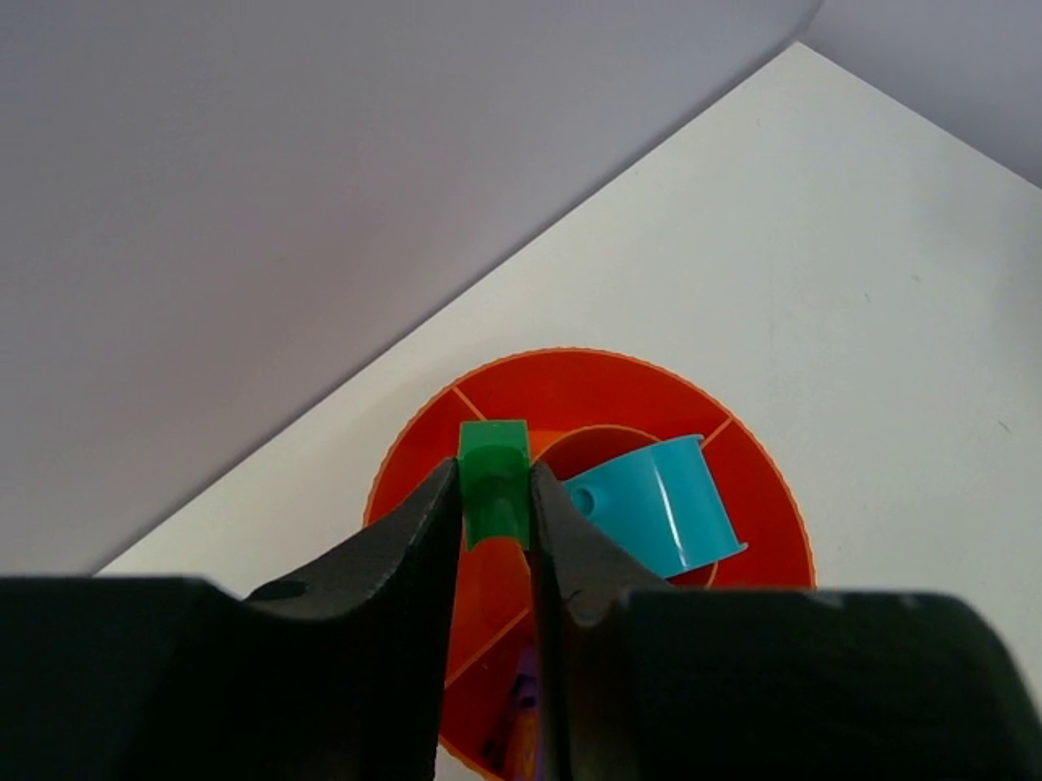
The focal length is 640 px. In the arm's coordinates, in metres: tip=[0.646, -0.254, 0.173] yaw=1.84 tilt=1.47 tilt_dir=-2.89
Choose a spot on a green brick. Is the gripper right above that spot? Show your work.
Green brick: pixel (492, 445)
Where the gripper would land: (493, 470)
Gap right in the picture ≈ -0.002 m
Gap up in the picture ≈ 0.001 m
Picture right, in the arm's axes = (cos(yaw), sin(yaw)) = (cos(1.84), sin(1.84)) = (-0.266, 0.964)
Picture up, in the arm's axes = (-sin(yaw), cos(yaw)) = (-0.964, -0.266)
Move = gap right * picture right + gap up * picture up = -0.002 * (-0.266, 0.964) + 0.001 * (-0.964, -0.266) = (0.000, -0.002) m
Goal = tip + move = (0.646, -0.254) + (0.000, -0.002) = (0.646, -0.256) m
Length of the move = sqrt(0.000^2 + (-0.002)^2) = 0.002 m
Lined up (within 0.02 m)? 0.002 < 0.02, so yes
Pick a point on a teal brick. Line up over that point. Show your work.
Teal brick: pixel (660, 506)
Where the gripper would land: (493, 470)
Gap right in the picture ≈ 0.043 m
Gap up in the picture ≈ -0.003 m
Picture right, in the arm's axes = (cos(yaw), sin(yaw)) = (cos(1.84), sin(1.84)) = (-0.266, 0.964)
Picture up, in the arm's axes = (-sin(yaw), cos(yaw)) = (-0.964, -0.266)
Move = gap right * picture right + gap up * picture up = 0.043 * (-0.266, 0.964) + (-0.003) * (-0.964, -0.266) = (-0.009, 0.042) m
Goal = tip + move = (0.646, -0.254) + (-0.009, 0.042) = (0.637, -0.212) m
Length of the move = sqrt((-0.009)^2 + 0.042^2) = 0.043 m
Lined up to begin with (within 0.02 m)? 0.043 >= 0.02, so no
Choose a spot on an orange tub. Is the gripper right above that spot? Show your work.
Orange tub: pixel (766, 490)
Where the gripper would land: (493, 470)
Gap right in the picture ≈ 0.108 m
Gap up in the picture ≈ 0.033 m (measured parallel to the ground, though from here the point appears below the landing spot)
Picture right, in the arm's axes = (cos(yaw), sin(yaw)) = (cos(1.84), sin(1.84)) = (-0.266, 0.964)
Picture up, in the arm's axes = (-sin(yaw), cos(yaw)) = (-0.964, -0.266)
Move = gap right * picture right + gap up * picture up = 0.108 * (-0.266, 0.964) + 0.033 * (-0.964, -0.266) = (-0.061, 0.095) m
Goal = tip + move = (0.646, -0.254) + (-0.061, 0.095) = (0.585, -0.159) m
Length of the move = sqrt((-0.061)^2 + 0.095^2) = 0.113 m
Lined up (within 0.02 m)? 0.113 >= 0.02, so no
